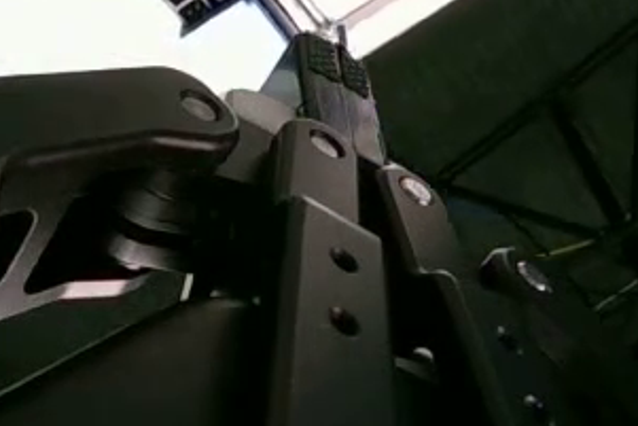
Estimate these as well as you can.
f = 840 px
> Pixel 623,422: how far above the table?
26.9 centimetres.
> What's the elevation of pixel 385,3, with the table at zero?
0.0 centimetres.
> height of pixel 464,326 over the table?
26.7 centimetres.
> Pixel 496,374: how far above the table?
27.5 centimetres.
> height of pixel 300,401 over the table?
28.7 centimetres.
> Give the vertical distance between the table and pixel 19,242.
26.0 centimetres.
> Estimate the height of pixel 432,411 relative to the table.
27.5 centimetres.
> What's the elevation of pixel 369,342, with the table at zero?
27.5 centimetres.
